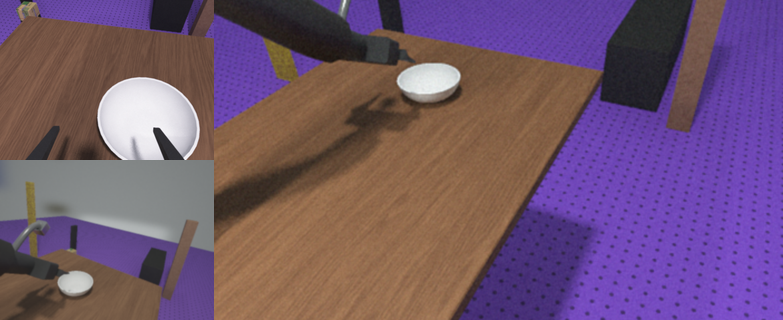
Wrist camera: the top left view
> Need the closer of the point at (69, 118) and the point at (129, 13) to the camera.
That would be the point at (69, 118).
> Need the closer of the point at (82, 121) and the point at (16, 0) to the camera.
That would be the point at (82, 121).
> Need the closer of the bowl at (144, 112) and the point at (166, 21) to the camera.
That would be the bowl at (144, 112).
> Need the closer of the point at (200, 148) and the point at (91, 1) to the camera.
That would be the point at (200, 148).
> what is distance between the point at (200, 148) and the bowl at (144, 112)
8.9cm
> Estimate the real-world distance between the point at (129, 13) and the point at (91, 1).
They're about 50.4cm apart.
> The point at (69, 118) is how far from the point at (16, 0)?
237.4cm
